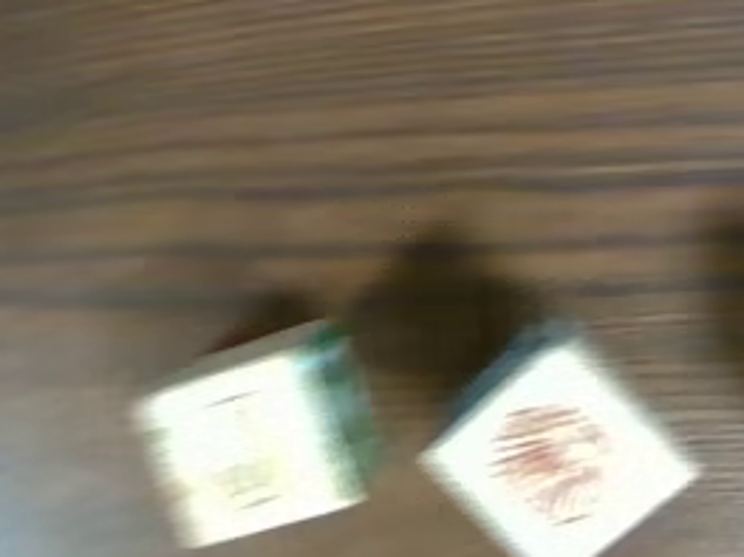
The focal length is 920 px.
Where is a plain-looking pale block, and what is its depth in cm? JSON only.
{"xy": [555, 459], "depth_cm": 14.9}
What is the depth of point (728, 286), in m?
0.167
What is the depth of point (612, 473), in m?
0.148
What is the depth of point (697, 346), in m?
0.170
